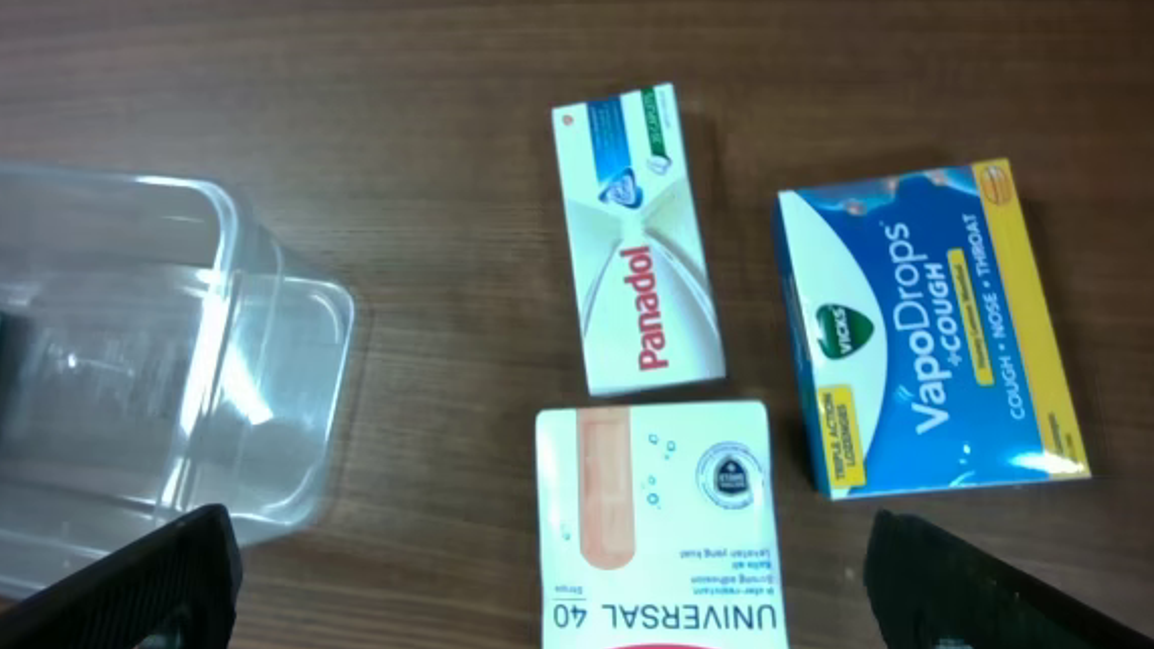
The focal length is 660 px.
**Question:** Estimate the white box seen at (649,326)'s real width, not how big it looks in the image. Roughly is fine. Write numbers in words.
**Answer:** five centimetres

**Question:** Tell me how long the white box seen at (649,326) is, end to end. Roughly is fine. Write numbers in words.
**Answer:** twelve centimetres

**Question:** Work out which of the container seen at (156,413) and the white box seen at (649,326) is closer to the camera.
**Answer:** the white box

